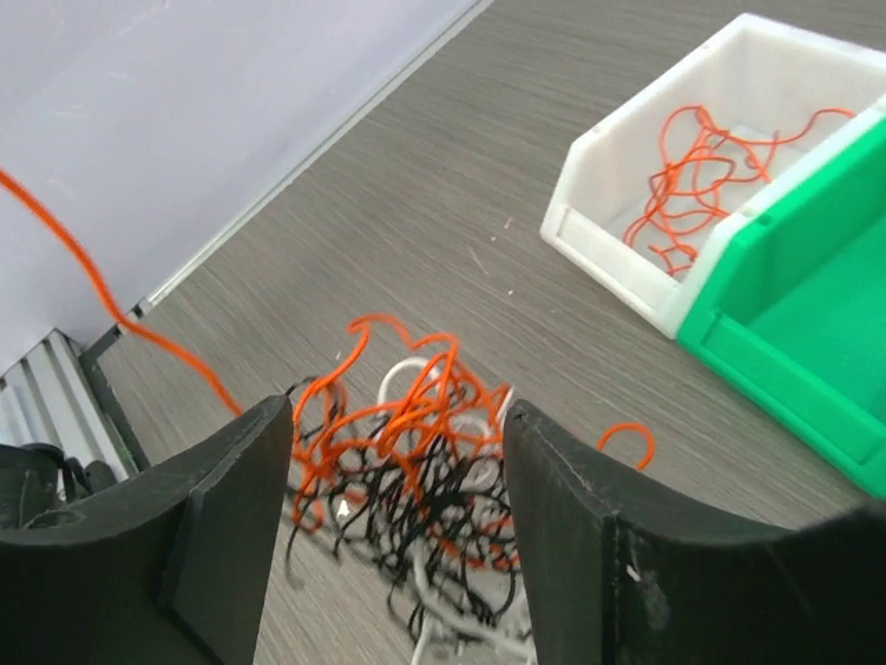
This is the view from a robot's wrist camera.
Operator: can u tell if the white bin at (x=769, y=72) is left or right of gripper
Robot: right
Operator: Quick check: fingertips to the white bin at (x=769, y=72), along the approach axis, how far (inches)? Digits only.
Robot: 11
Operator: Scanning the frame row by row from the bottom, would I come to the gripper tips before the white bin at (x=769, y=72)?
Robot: yes
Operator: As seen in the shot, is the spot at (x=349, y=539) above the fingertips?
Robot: no
